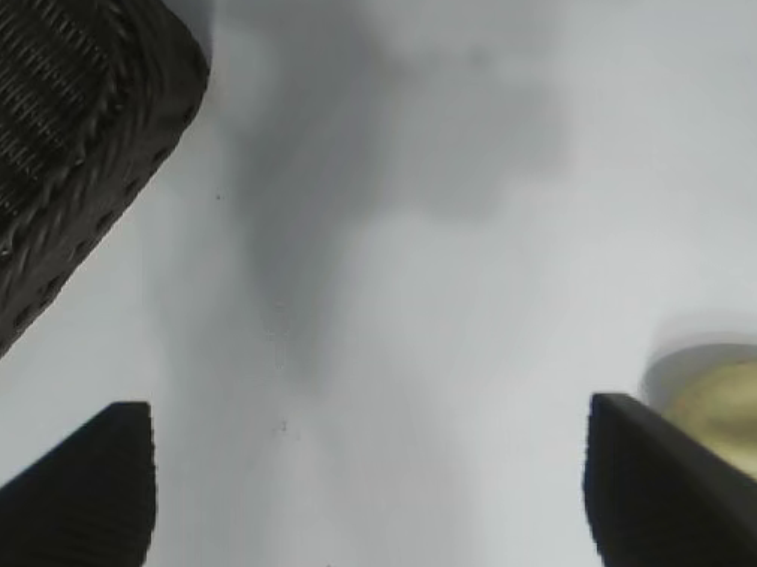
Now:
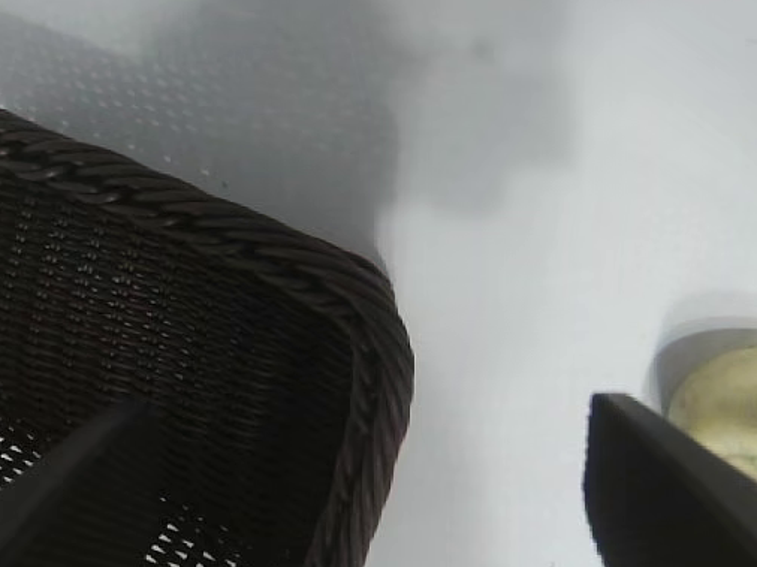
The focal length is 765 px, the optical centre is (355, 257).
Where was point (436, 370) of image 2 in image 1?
[430, 382]
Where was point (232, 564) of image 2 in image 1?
moved
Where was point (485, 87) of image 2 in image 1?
[481, 103]
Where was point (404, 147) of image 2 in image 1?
[401, 161]
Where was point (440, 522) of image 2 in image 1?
[433, 534]
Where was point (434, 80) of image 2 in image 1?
[430, 95]
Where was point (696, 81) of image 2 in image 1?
[688, 99]
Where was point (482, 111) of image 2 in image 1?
[477, 126]
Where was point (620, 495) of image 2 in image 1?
on the gripper
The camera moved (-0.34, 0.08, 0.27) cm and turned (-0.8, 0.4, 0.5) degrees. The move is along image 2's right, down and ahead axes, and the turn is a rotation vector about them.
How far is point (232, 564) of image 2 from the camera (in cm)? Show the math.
Match in image 1: it moved, so can't triangulate
Depth by eye ≈ 28.3 cm
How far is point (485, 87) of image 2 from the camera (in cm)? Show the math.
Match in image 1: (481, 103)
Lens distortion: small
With the camera's turn undone = (481, 103) rotated by (0.8, -0.4, -0.5) degrees = (474, 91)
Parallax in x = 474 − 485 = -11 px
Pixels from centre = 474 − 355 = 119 px
Depth = (focal length × move right − pixels from centre × move ahead) ÷ parallax = (765 × (-0.34) − 119 × 0.27) ÷ (-11) = (-260.1 − 32.13) ÷ (-11) = -292.23 ÷ (-11) = 26.6 cm
